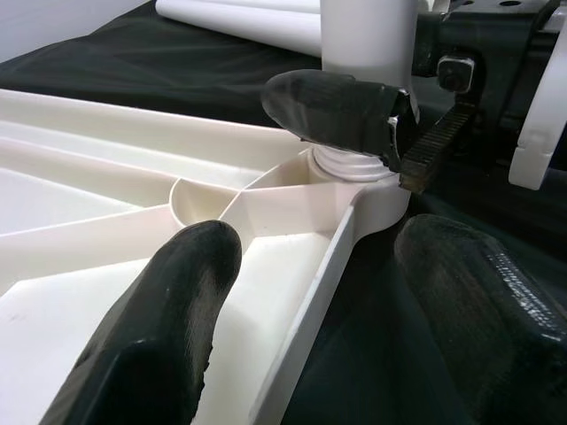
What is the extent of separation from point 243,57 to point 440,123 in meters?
0.264

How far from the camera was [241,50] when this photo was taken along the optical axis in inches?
13.73

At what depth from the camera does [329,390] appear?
0.126m

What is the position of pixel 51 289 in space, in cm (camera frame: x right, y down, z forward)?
(-11.4, 3.8, 17.3)

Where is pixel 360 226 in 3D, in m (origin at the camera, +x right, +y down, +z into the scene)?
(0.033, 0.007, 0.166)

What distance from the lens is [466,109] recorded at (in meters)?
0.120

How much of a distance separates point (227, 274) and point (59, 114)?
0.244 metres

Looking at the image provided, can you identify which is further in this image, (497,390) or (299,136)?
(299,136)

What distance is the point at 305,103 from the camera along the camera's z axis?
12.1cm

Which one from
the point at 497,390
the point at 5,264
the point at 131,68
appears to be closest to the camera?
the point at 497,390

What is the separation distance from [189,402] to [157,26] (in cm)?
48.6

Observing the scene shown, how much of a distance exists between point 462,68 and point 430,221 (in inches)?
2.18

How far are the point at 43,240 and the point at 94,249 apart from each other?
2.5cm

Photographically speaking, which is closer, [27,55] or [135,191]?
[135,191]

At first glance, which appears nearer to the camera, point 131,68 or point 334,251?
point 334,251

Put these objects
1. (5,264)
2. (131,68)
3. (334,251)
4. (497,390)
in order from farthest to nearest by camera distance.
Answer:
1. (131,68)
2. (5,264)
3. (334,251)
4. (497,390)

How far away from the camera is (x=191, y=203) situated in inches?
7.00

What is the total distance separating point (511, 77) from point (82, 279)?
19.3 centimetres

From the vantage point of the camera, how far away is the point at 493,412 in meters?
0.063

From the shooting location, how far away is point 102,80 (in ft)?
1.131

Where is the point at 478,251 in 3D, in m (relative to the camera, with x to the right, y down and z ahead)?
(0.037, 0.008, 0.070)

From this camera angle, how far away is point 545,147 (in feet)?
0.341

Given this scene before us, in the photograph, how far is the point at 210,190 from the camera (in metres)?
0.175
